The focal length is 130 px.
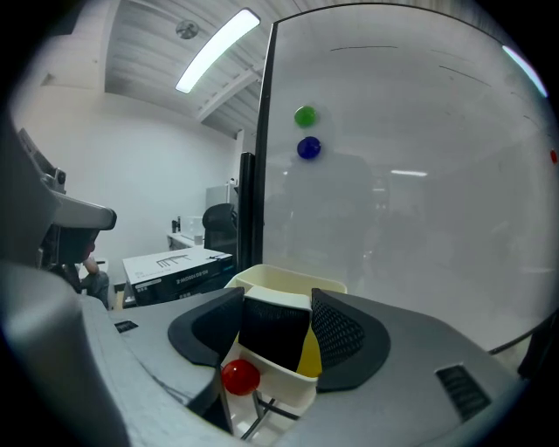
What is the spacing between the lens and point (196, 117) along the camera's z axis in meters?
1.863

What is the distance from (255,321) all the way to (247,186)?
0.177 meters

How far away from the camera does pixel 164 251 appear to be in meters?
1.688

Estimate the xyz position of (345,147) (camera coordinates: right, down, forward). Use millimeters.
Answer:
(79, -91, 139)

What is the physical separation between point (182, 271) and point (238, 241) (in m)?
0.427

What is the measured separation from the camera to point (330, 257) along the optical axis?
0.497ft

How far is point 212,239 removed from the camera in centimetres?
90.7

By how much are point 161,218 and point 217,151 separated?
5.473ft

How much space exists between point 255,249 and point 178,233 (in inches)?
81.79

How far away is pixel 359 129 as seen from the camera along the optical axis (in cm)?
12.9

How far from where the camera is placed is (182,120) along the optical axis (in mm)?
1681

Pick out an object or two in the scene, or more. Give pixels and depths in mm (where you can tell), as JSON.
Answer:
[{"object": "eraser", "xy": [275, 331], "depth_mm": 86}, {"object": "blue magnet", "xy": [307, 147], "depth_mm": 153}, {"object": "open cream box", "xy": [288, 278], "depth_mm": 179}, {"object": "small red ball", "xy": [240, 376]}, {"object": "green magnet", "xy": [305, 116], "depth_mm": 153}]

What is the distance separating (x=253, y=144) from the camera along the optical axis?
2908 millimetres

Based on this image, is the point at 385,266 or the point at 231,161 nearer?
the point at 385,266

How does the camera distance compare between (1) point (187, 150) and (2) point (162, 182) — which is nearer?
(2) point (162, 182)

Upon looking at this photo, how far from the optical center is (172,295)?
0.385 meters

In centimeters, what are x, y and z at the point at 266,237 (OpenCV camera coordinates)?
(-2.0, 2.3, 19.5)

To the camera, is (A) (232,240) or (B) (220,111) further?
(B) (220,111)
